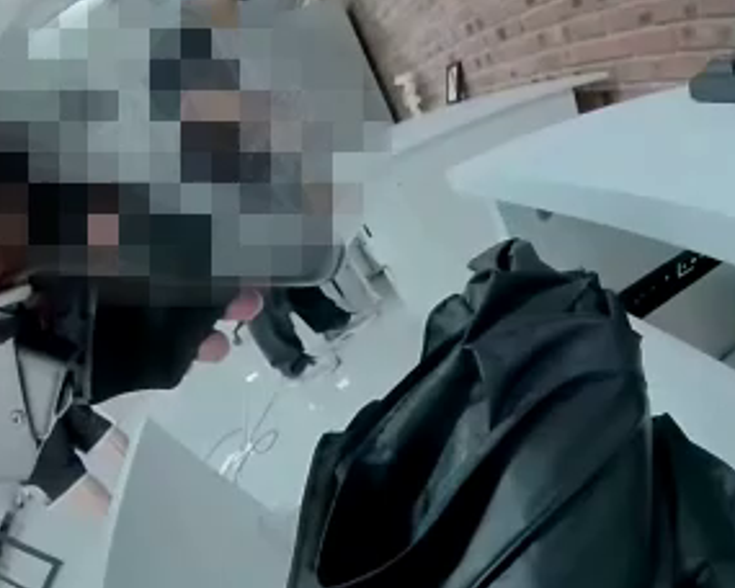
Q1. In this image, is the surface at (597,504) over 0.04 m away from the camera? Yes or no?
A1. yes

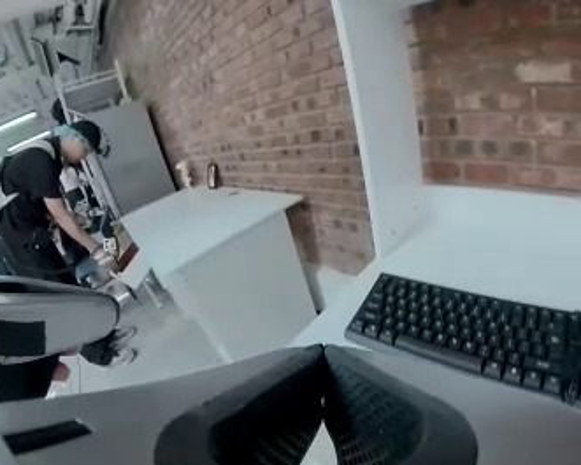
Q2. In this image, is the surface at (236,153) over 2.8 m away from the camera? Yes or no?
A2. no

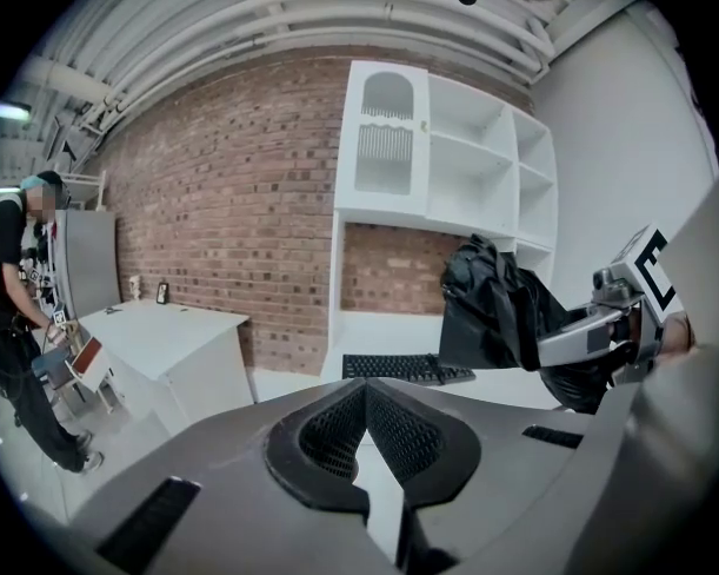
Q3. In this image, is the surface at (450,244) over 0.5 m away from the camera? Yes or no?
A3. yes

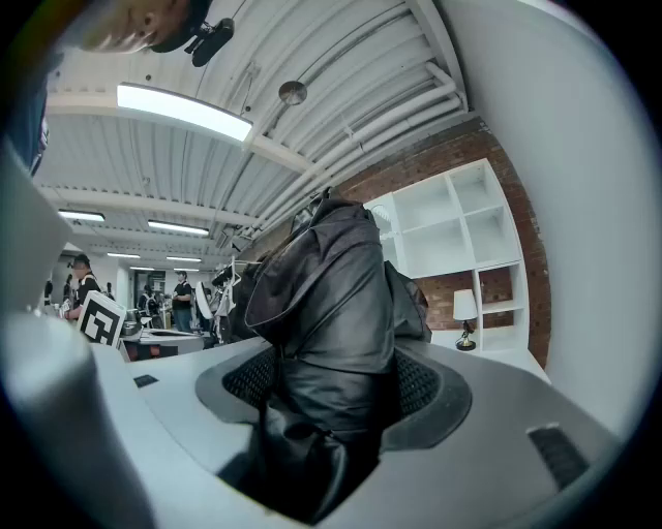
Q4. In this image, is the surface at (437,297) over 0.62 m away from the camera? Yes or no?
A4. yes

